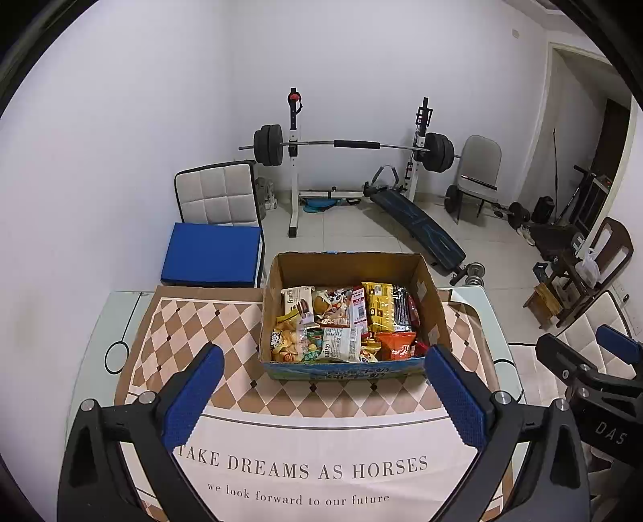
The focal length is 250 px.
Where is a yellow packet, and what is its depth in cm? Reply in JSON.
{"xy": [378, 307], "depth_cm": 51.4}
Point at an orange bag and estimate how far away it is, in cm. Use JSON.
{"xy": [396, 345], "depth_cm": 44.7}
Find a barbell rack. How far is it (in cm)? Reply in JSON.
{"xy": [346, 145], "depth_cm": 161.9}
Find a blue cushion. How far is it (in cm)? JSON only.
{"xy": [213, 259], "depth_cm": 97.4}
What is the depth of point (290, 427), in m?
0.39
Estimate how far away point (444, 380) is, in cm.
9.2
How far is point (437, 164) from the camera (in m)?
1.59
